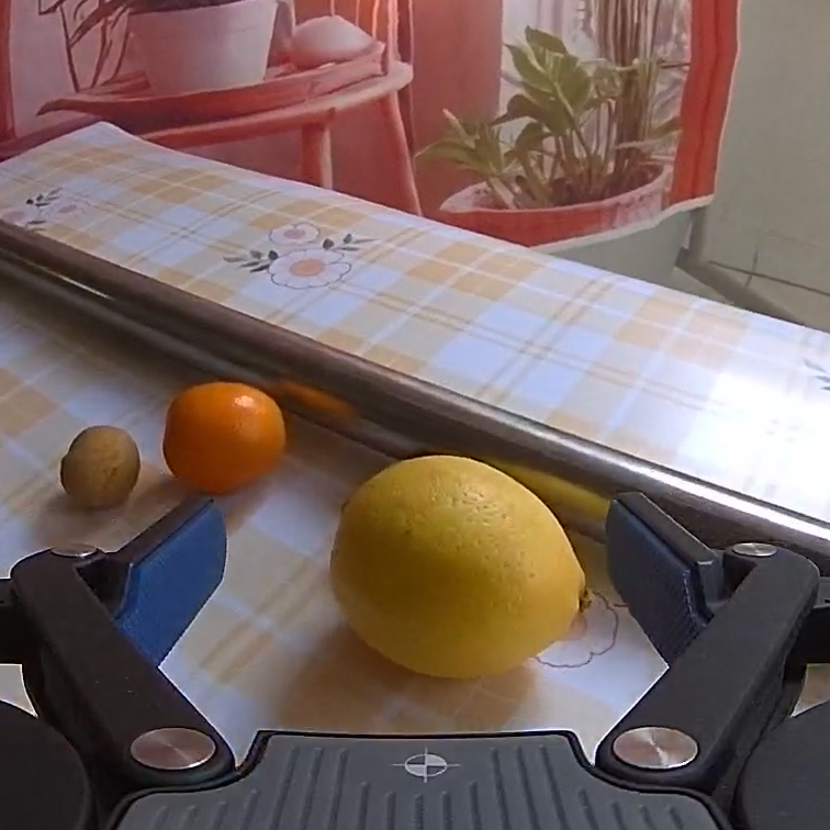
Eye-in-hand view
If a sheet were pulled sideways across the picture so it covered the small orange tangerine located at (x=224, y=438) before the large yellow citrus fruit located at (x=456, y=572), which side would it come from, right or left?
left

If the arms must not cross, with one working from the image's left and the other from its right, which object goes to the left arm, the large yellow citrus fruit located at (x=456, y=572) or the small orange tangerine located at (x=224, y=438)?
the small orange tangerine

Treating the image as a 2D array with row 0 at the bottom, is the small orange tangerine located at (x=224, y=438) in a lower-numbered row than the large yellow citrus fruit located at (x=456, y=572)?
no

